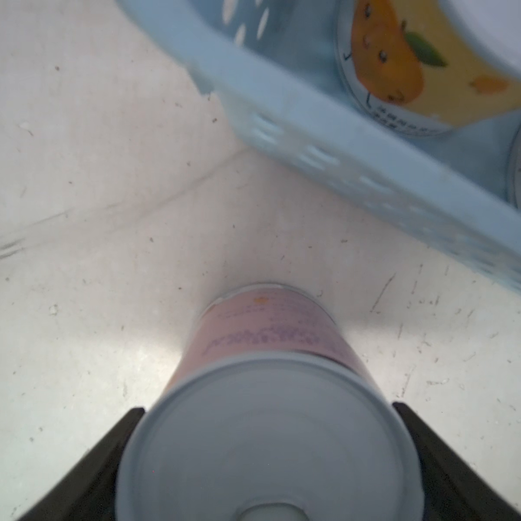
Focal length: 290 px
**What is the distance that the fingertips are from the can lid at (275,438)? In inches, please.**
1.0 in.

